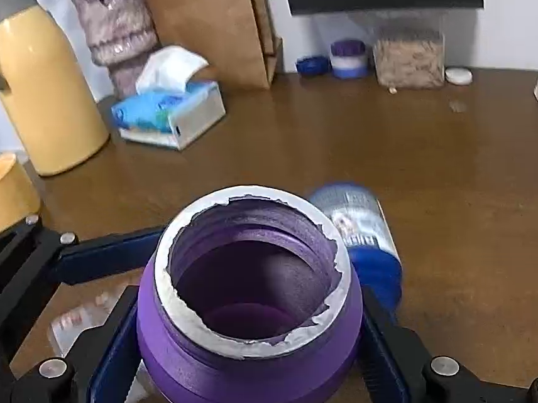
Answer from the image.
Which is it for the blue jar near (353, 208) to reach the purple open-mouthed jar near (248, 324): farther from the camera, or closer to it?
closer
Taking the purple open-mouthed jar near (248, 324) as the fixed target, in which direction, right or left, must the tissue box near (154, 117) travel within the frame?
right
Which way along the image's horizontal axis does the blue jar near (353, 208) need to go to meet the purple open-mouthed jar near (248, 324)? Reply with left or right.
left
With respect to the tissue box near (154, 117), where is the blue jar near (353, 208) in depth from the camera: farther or closer?
closer
When the purple open-mouthed jar near (248, 324) is moved to the tissue box near (154, 117), is the motion up or down in the image?
up
Relative to the photo, should the blue jar near (353, 208) be pushed down or up so it arrives at the tissue box near (154, 117)?
up
